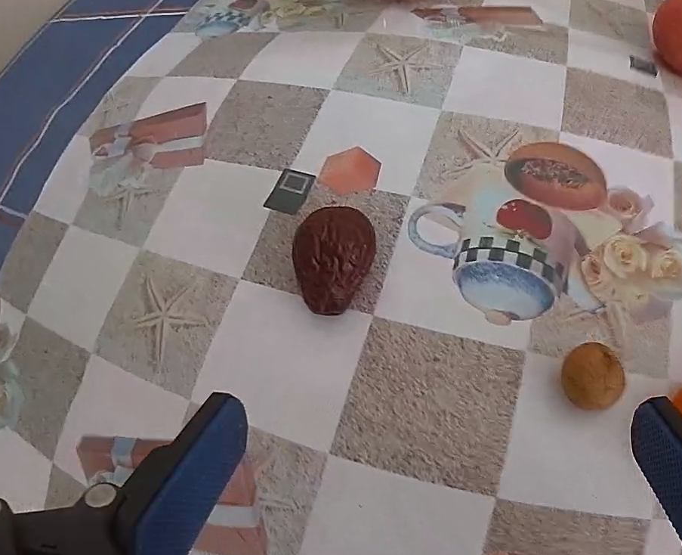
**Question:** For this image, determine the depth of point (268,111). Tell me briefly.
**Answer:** Looking through the camera, point (268,111) is about 26.3 cm away.

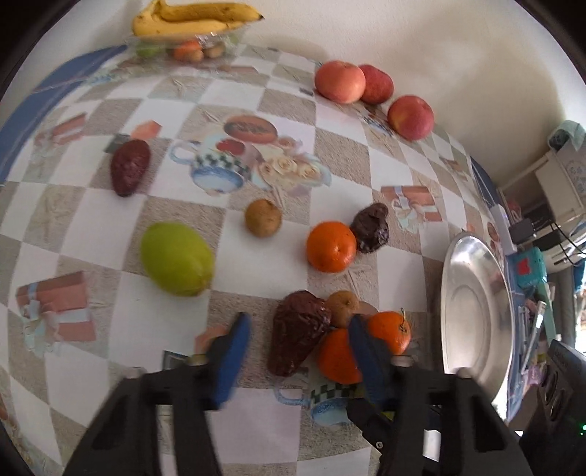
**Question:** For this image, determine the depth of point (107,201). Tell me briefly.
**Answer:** Looking through the camera, point (107,201) is about 12.7 cm away.

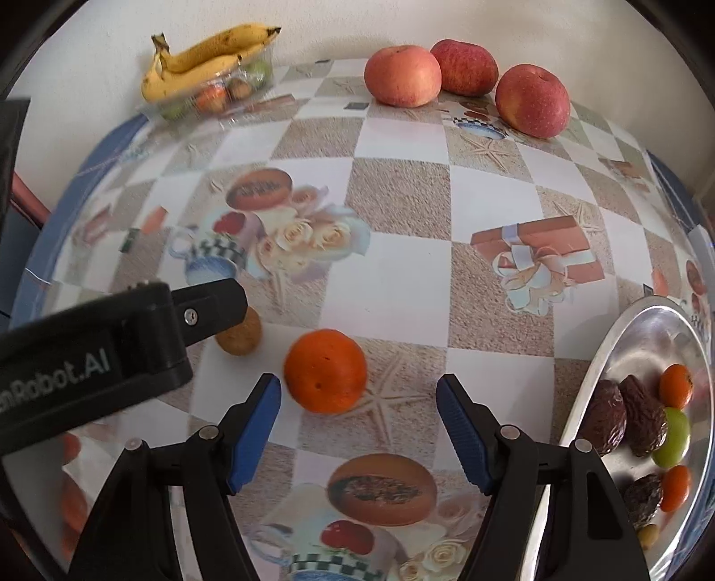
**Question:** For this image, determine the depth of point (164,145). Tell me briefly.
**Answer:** Looking through the camera, point (164,145) is about 23.2 cm away.

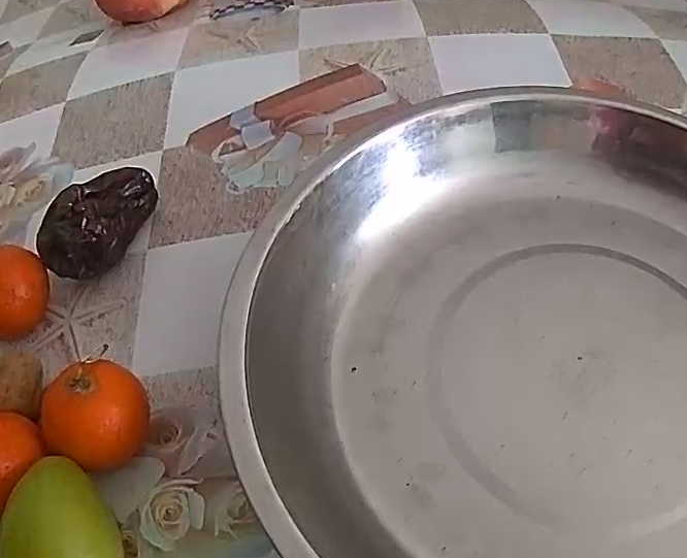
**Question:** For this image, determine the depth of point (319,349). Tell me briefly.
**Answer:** Looking through the camera, point (319,349) is about 21.0 cm away.

